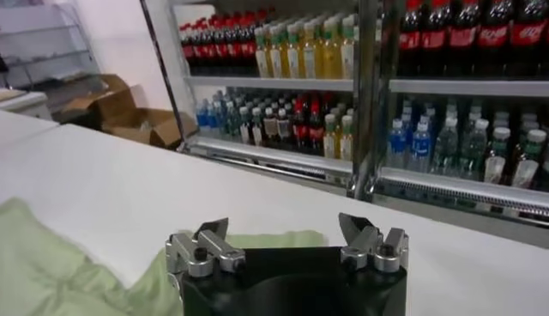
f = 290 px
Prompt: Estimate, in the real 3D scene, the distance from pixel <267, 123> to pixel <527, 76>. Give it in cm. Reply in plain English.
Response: 88 cm or so.

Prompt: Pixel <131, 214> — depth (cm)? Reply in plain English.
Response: 38 cm, roughly.

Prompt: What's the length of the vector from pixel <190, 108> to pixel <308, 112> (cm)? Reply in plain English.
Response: Straight line: 148 cm.

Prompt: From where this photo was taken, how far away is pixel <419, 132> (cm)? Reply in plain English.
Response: I'd say 95 cm.

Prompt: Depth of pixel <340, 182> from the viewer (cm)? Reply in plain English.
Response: 112 cm, roughly.

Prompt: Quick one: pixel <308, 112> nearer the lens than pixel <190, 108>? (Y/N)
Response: Y.

